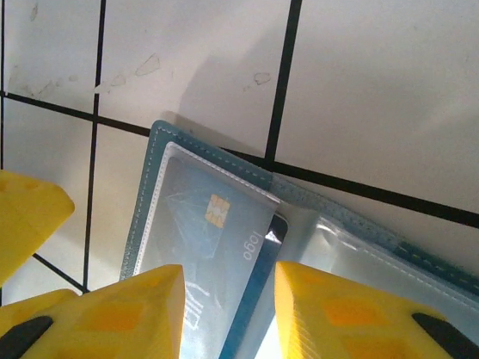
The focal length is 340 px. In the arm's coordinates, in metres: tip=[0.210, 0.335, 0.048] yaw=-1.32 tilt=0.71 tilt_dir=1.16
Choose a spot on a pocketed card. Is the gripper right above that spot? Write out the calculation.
Pocketed card: at (208, 221)
Where the gripper would land: (271, 253)
Offset right in the picture ≈ -0.026 m
Offset up in the picture ≈ 0.008 m
Picture right, in the arm's axes = (cos(yaw), sin(yaw)) = (cos(-1.32), sin(-1.32)) = (0.248, -0.969)
Picture up, in the arm's axes = (-sin(yaw), cos(yaw)) = (0.969, 0.248)
Move = offset right × picture right + offset up × picture up = -0.026 × (0.248, -0.969) + 0.008 × (0.969, 0.248) = (0.001, 0.027) m
Target = tip + move = (0.210, 0.335) + (0.001, 0.027) = (0.211, 0.362) m
Length of the move = √(0.001² + 0.027²) = 0.027 m
Lined up (within 0.02 m)? 0.027 ≥ 0.02, so no
